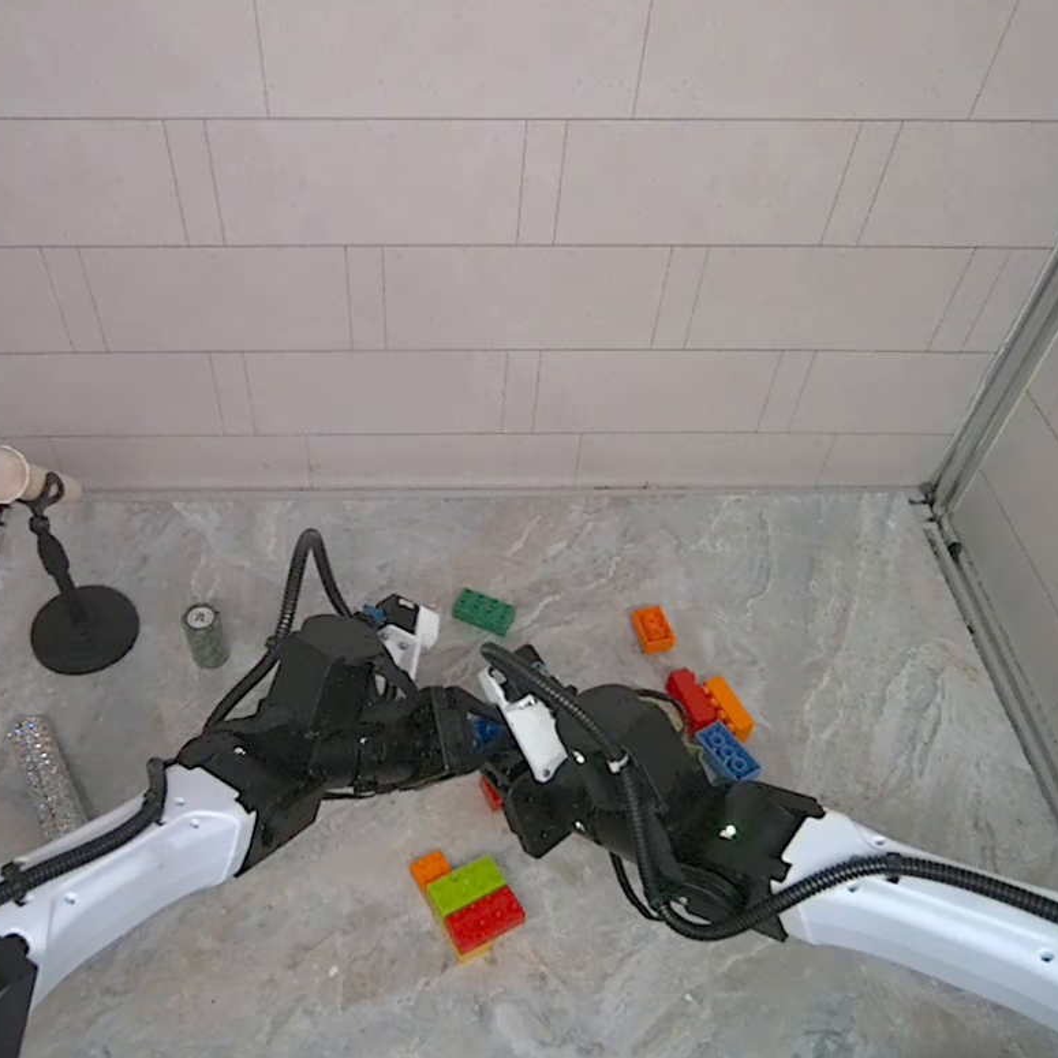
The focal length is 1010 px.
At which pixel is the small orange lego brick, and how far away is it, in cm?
(655, 636), 106.4 cm
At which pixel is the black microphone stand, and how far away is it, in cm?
(85, 630), 106.6 cm
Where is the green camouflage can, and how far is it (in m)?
(204, 621), 1.007 m
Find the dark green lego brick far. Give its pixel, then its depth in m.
(482, 609), 1.087 m
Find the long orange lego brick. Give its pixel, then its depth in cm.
(732, 705), 100.4 cm
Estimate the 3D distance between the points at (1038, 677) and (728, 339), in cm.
49.5
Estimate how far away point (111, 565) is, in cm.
113.6
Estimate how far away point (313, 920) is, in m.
0.883
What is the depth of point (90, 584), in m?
1.108
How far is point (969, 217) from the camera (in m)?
0.971
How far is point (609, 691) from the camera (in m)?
0.642
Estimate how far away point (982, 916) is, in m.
0.493
